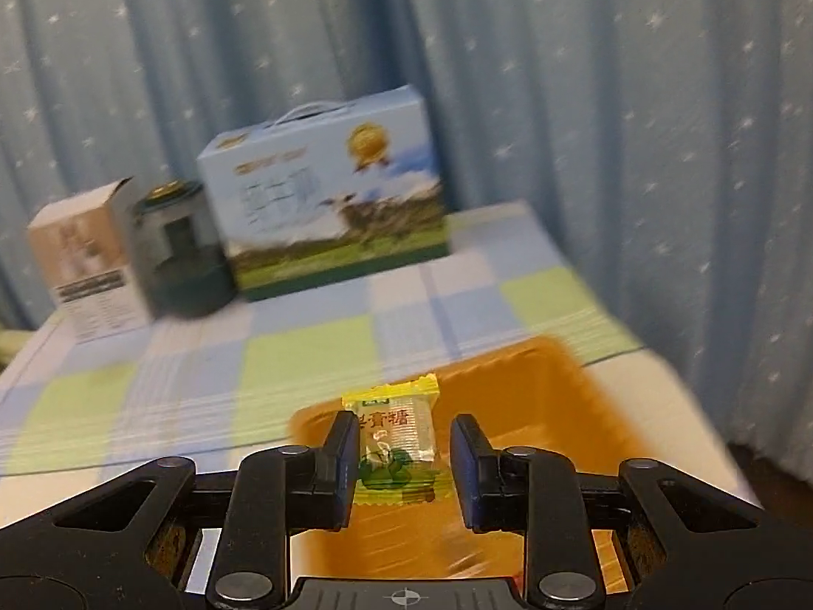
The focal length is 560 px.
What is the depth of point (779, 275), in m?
0.888
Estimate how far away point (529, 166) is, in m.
0.833
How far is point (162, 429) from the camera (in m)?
0.512
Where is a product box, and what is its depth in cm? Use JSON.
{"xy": [326, 191], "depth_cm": 65.2}
